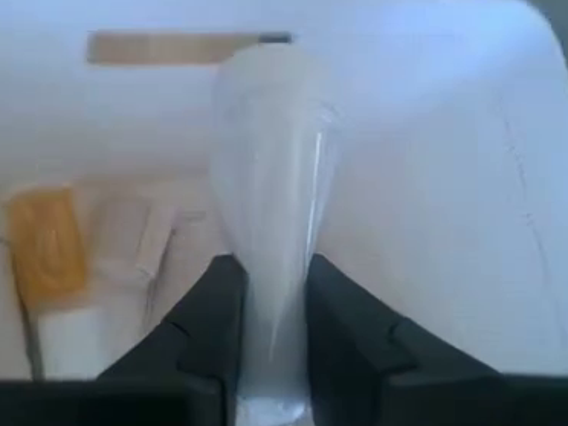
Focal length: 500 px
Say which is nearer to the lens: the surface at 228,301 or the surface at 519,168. the surface at 228,301
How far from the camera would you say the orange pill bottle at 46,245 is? 0.278 m
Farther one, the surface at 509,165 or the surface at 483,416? the surface at 509,165
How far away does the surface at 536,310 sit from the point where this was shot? 0.243 m
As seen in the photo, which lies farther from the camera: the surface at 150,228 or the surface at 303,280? the surface at 150,228
